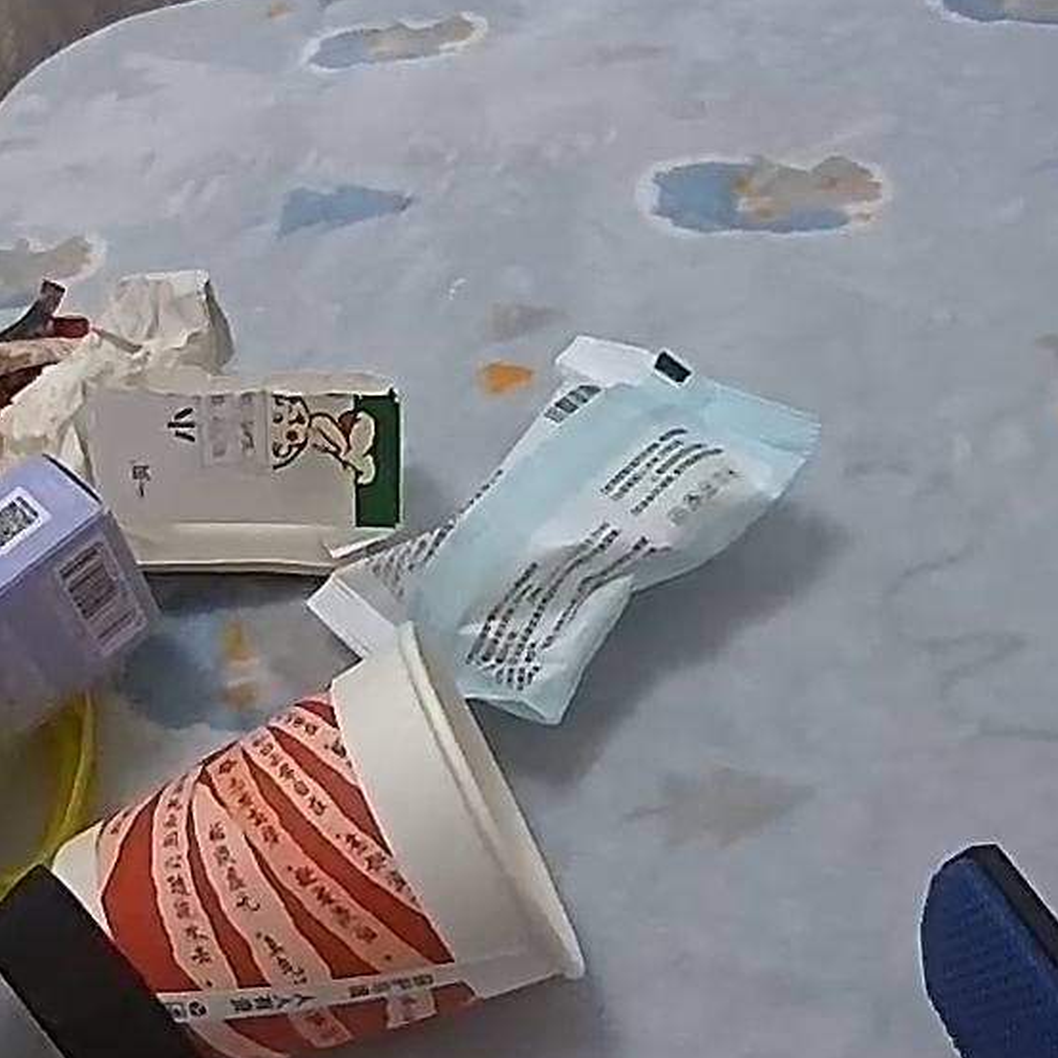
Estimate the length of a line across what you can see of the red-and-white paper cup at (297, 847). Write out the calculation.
Real size ≈ 5.7 cm
Edges: (232, 744), (408, 1024)
Size in pixels = √((408 - 232)² + (1024 - 744)²) = 331 px
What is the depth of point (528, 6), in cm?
52.7
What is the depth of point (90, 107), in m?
0.543
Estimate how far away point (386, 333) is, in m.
0.369
